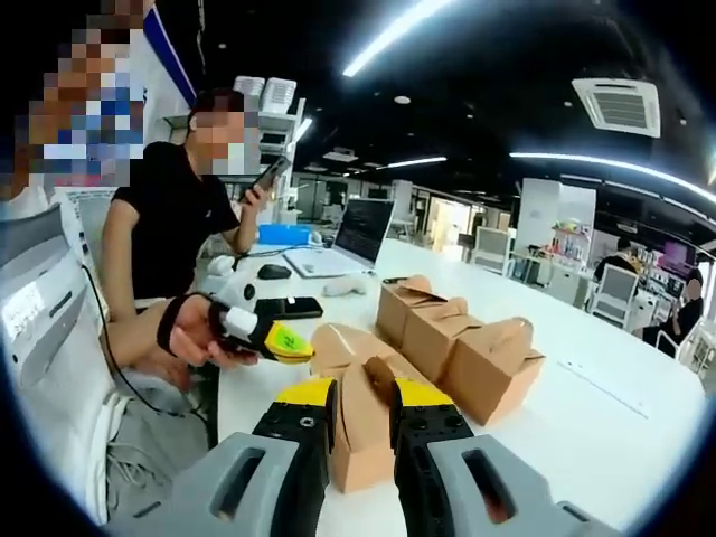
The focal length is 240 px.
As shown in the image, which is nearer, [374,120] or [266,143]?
[266,143]

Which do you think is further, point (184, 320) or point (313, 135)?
point (313, 135)

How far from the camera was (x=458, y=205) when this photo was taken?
527.0cm

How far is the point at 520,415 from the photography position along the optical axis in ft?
0.730

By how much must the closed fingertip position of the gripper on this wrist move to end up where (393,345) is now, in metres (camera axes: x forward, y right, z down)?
(0.271, 0.043, 0.077)

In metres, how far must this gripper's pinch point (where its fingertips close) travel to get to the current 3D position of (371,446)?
0.060

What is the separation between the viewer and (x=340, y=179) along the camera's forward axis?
562.9cm

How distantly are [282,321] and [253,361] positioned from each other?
0.189m

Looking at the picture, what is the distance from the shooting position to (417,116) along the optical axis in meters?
3.209

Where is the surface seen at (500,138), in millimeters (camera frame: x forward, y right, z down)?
(3041, 2346, -2246)

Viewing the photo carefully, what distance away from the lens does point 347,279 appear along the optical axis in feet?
2.017

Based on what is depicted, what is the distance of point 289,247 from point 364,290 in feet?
1.928

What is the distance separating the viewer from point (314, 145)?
199.99 inches

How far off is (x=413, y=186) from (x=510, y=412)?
5.816 metres

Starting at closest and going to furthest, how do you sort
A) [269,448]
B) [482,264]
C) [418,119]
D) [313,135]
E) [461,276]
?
[269,448]
[461,276]
[482,264]
[418,119]
[313,135]

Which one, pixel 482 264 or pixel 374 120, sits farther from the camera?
pixel 374 120

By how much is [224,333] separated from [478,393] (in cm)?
30.5

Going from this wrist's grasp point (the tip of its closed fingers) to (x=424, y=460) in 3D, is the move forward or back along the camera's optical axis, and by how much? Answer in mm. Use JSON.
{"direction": "back", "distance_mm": 80}

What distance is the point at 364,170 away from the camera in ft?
18.311

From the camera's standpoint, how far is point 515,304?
66.9cm

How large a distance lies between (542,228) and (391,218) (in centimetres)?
496.4

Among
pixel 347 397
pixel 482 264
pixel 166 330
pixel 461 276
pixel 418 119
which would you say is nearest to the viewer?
pixel 347 397

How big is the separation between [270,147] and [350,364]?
11.629 ft

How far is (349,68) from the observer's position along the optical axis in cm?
191.4

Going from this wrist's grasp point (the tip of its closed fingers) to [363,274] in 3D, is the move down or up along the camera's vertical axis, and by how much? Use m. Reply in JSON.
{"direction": "up", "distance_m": 0.041}

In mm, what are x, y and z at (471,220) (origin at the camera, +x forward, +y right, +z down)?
(5263, 2670, -1206)

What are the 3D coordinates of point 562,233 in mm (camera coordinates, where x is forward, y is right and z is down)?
(2727, 3185, -588)
